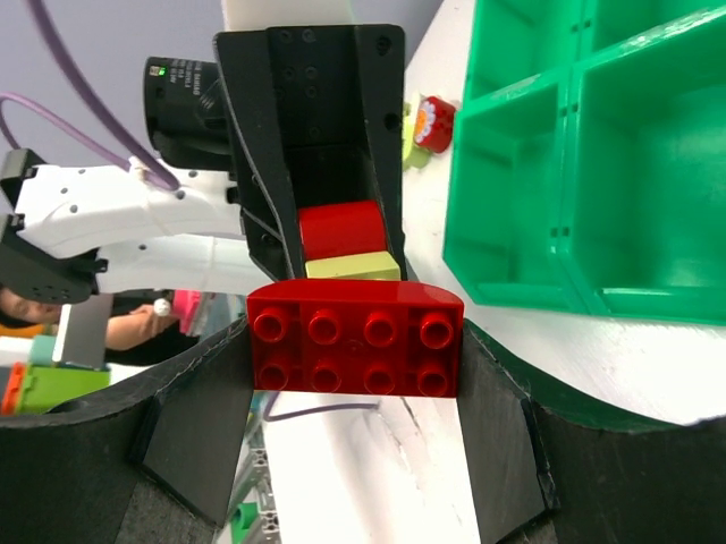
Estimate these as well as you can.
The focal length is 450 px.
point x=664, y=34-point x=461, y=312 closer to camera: Point x=461, y=312
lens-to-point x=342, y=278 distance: 153 mm
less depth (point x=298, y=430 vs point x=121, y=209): Point x=121, y=209
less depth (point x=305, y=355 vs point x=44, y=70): Point x=305, y=355
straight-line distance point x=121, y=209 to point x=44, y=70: 381 mm
